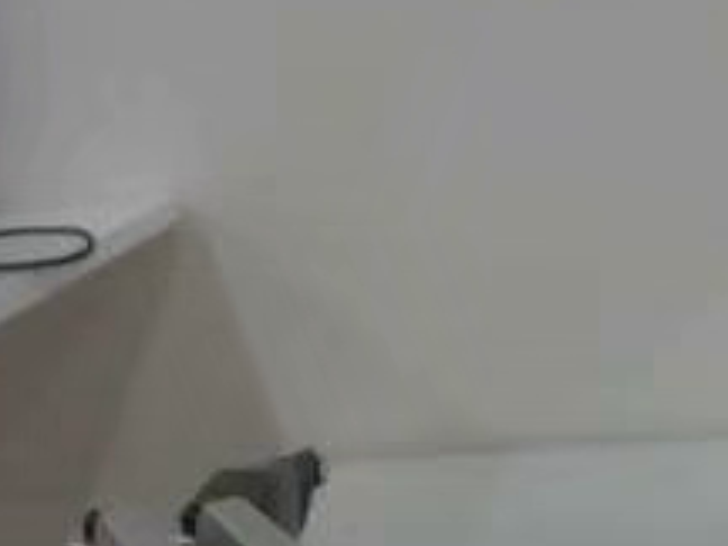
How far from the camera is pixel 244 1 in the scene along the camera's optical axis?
76.9 cm

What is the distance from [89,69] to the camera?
81.5cm

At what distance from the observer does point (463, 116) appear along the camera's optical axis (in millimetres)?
742

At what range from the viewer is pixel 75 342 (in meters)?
0.866

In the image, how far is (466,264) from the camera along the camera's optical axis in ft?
2.505

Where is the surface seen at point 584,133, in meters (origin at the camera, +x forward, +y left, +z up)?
(0.720, -0.147, 0.093)

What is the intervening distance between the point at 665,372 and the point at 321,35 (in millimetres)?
327

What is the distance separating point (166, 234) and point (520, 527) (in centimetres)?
33.4

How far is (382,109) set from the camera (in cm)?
75.8

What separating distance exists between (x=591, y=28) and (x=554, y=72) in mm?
37

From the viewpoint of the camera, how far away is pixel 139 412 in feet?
2.835

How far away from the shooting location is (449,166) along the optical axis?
0.752 m

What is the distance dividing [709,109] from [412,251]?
223 millimetres

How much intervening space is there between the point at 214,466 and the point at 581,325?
29.9 cm

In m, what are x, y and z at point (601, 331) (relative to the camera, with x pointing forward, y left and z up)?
(0.746, -0.163, -0.040)

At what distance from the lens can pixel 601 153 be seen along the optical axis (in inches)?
28.34

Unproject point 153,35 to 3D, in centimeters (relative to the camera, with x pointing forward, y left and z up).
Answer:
(79.5, 14.6, 16.8)
